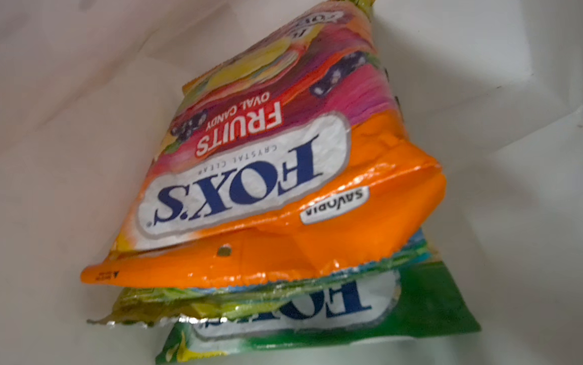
<question>Checking: how far is the point at <135, 285> from my camera right now in centimeters? Answer in a sentence.</question>
<answer>From the lens, the point at <135, 285> is about 12.8 cm away.</answer>
<question>Checking: how far is the point at <490, 72> from my camera right now in centimeters? Answer in a sentence.</question>
<answer>From the lens, the point at <490, 72> is about 22.2 cm away.</answer>
<question>Checking: how far is the point at <215, 167> from my camera right now in centimeters? Answer in a sentence.</question>
<answer>From the lens, the point at <215, 167> is about 15.1 cm away.</answer>
<question>Checking: how far is the point at <437, 201> from my camera right now in centimeters? Answer in a sentence.</question>
<answer>From the lens, the point at <437, 201> is about 11.1 cm away.</answer>
<question>Checking: how far is the point at <202, 88> from my camera right now in centimeters? Answer in a sentence.</question>
<answer>From the lens, the point at <202, 88> is about 19.7 cm away.</answer>
<question>Checking: how far is the point at <309, 235> from my camera right now in centimeters? Answer in a sentence.</question>
<answer>From the lens, the point at <309, 235> is about 12.0 cm away.</answer>
<question>Is the point at <201, 363> less than 26 cm from the camera? Return a boolean.</question>
<answer>True</answer>
<question>what's the real distance the point at <201, 363> to the point at <135, 285>
Measure in centimeters. Answer in a sentence.</question>
<answer>As the crow flies, the point at <201, 363> to the point at <135, 285> is 5.8 cm.</answer>
